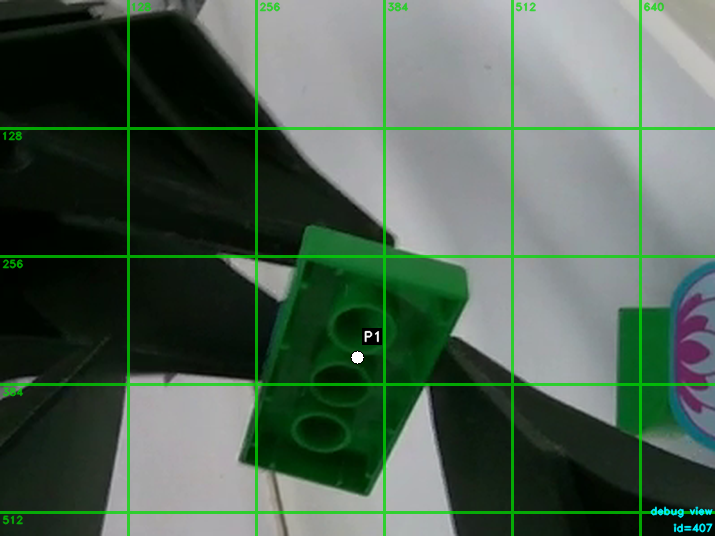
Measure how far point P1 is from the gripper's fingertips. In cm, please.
1.8 cm.

